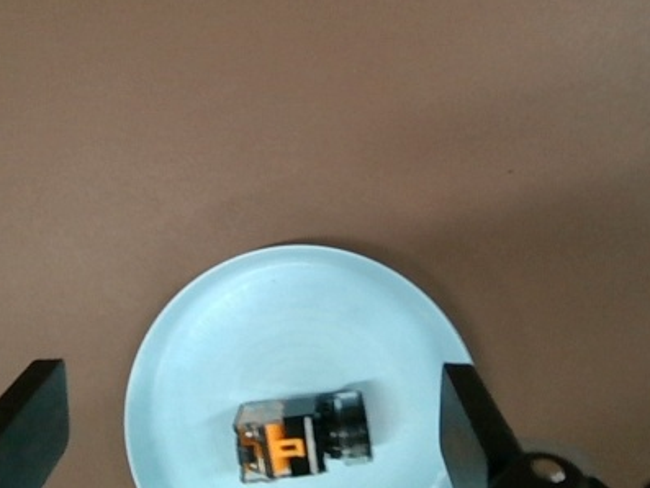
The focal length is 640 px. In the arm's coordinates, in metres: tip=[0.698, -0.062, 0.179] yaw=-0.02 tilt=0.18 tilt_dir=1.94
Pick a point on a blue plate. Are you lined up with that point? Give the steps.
Blue plate: at (285, 321)
Where the gripper would land: (298, 300)
Offset right in the image ≈ -0.007 m
Offset up in the image ≈ -0.012 m
Image right, in the arm's axes = (cos(yaw), sin(yaw)) = (cos(-0.02), sin(-0.02)) = (1.000, -0.020)
Image up, in the arm's axes = (-sin(yaw), cos(yaw)) = (0.020, 1.000)
Move = offset right × image right + offset up × image up = -0.007 × (1.000, -0.020) + (-0.012) × (0.020, 1.000) = (-0.007, -0.012) m
New position = tip + move = (0.698, -0.062) + (-0.007, -0.012) = (0.691, -0.074) m
Length of the move = √((-0.007)² + (-0.012)²) = 0.014 m
Lined up (within 0.02 m)? 0.014 < 0.02, so yes
